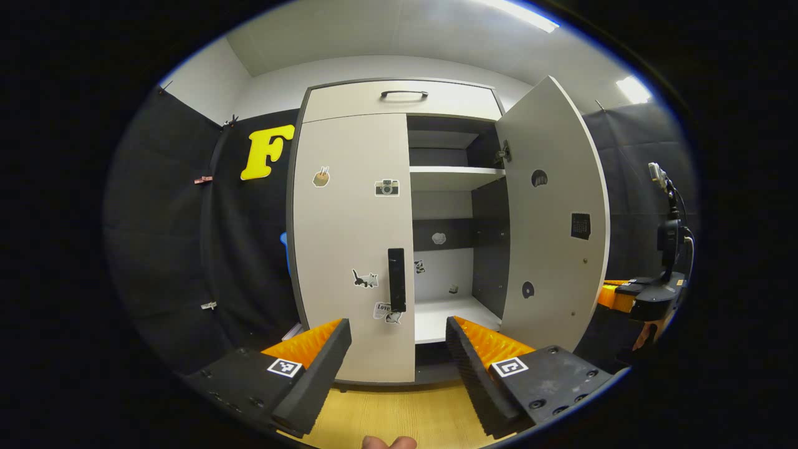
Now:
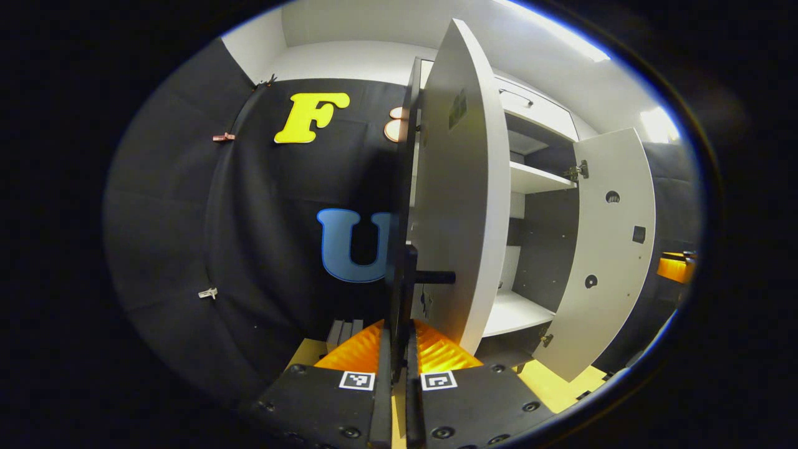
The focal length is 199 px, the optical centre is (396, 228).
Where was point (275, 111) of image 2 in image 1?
[239, 151]
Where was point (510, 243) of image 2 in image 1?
[457, 245]
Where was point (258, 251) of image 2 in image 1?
[242, 269]
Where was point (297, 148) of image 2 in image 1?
[259, 182]
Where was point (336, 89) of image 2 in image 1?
[285, 121]
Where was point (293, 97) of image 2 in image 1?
[251, 136]
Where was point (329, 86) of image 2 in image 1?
[279, 119]
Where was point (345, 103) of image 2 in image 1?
[291, 135]
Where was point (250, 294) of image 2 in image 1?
[242, 305]
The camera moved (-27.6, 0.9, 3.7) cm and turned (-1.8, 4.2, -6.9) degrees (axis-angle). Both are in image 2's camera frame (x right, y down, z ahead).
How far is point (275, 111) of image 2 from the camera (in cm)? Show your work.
Match in image 1: (239, 151)
Lens distortion: too large to triangulate
Estimated depth ~ 61.5 cm
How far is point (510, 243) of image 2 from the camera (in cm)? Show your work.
Match in image 1: (457, 245)
Lens distortion: too large to triangulate
Estimated depth ~ 68.7 cm
